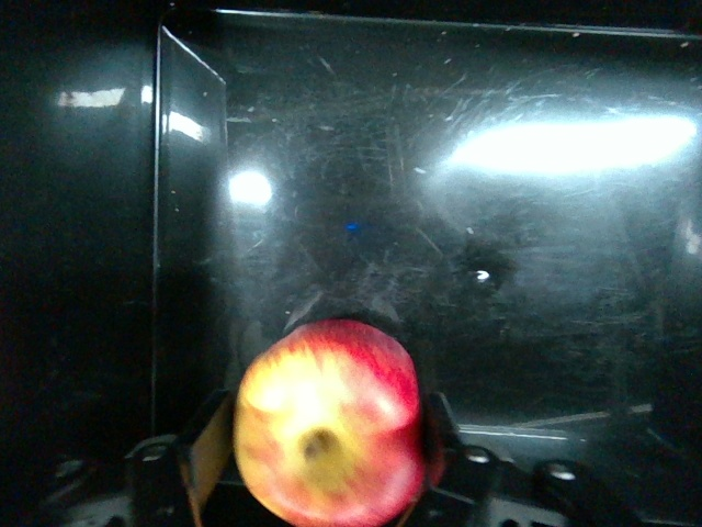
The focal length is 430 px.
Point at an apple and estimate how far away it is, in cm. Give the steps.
Position in the image: (327, 414)
Endpoints: (234, 423), (420, 423)
Size in pixels = 420 − 234 = 186 px
Physical size ≈ 6.2 cm
Distance from the camera = focal length × physical size / size in pixels = 430 × 6.2 / 186 = 14.3 cm
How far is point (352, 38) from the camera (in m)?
0.180
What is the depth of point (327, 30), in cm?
18.0
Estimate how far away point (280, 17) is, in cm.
17.9
